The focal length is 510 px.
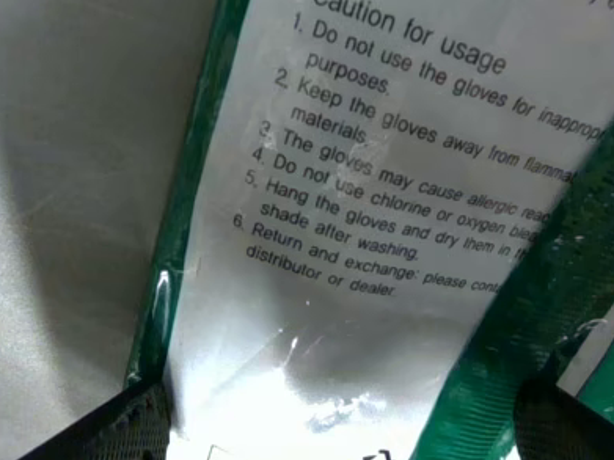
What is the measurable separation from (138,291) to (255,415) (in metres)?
0.031

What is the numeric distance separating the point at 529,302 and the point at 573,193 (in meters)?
0.021

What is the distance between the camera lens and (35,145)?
8.1 centimetres

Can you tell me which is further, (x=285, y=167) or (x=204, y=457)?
(x=204, y=457)

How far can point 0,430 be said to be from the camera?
0.330 feet

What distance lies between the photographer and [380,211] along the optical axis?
0.256 ft

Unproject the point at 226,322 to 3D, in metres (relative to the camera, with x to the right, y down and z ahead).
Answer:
(-0.013, 0.016, 0.088)

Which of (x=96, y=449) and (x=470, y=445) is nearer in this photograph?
(x=96, y=449)

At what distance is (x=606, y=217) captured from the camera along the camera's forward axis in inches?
3.12

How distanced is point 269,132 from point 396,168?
0.76 inches

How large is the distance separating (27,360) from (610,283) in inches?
4.15

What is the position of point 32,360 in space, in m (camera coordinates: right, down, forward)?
(-0.050, 0.024, 0.095)

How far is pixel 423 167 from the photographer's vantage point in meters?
0.075

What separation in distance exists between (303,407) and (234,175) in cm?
4.5

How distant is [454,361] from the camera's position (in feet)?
0.306

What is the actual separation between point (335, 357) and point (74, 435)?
41 mm

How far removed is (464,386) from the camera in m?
0.096

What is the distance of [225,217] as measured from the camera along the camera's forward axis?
81 millimetres

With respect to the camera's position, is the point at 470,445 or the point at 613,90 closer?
the point at 613,90

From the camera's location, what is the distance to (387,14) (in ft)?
0.219

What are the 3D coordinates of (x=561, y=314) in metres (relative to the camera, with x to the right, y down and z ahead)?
(0.046, 0.015, 0.089)
